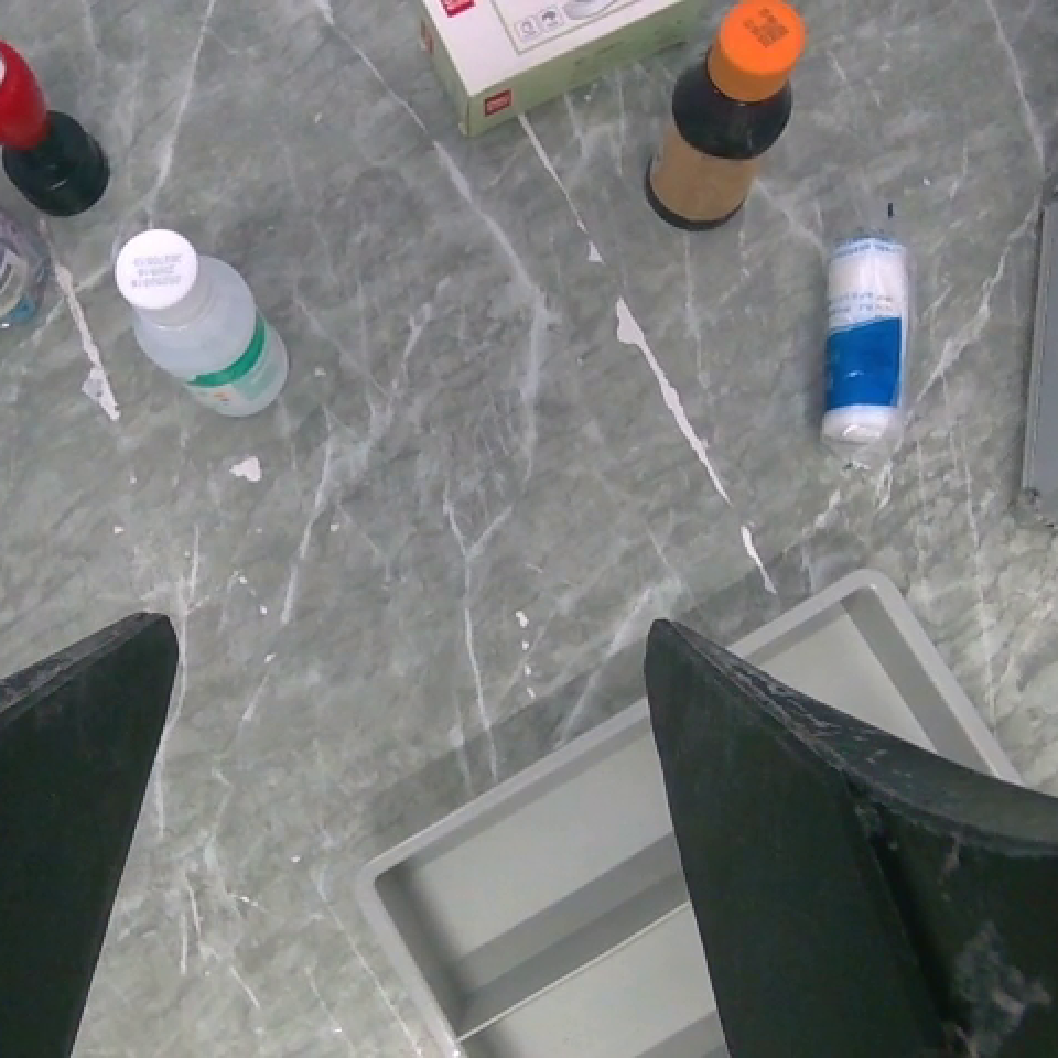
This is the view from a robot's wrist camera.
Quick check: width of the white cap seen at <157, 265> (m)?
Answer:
0.028 m
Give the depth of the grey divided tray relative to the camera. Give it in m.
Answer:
0.351 m
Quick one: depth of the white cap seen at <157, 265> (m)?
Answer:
0.288 m
